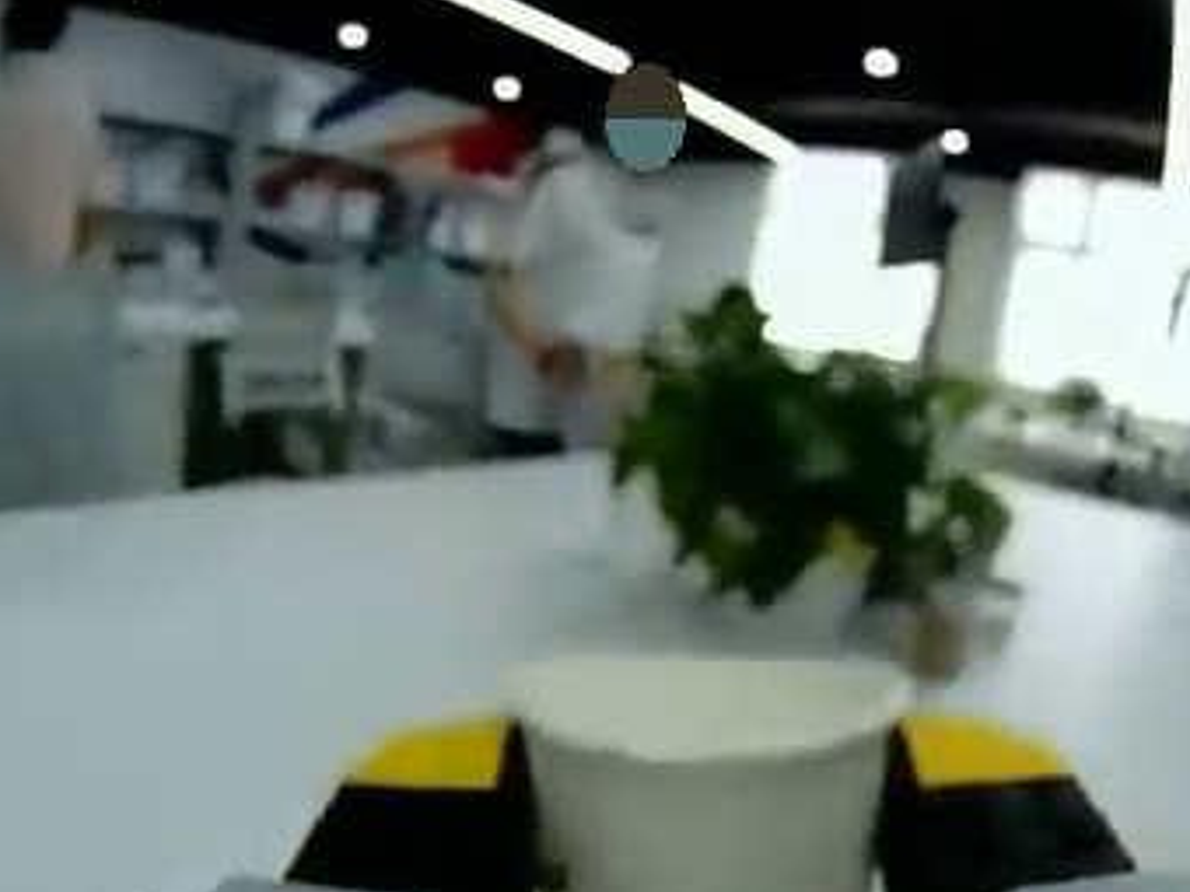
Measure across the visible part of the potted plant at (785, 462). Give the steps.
Real size ≈ 35.4 cm
Endpoints: (634, 406), (998, 541)
Apparent size = √((998 − 634)² + (541 − 406)²) = 388 px
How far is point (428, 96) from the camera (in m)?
5.326
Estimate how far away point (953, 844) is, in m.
0.069
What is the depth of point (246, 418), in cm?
230.8
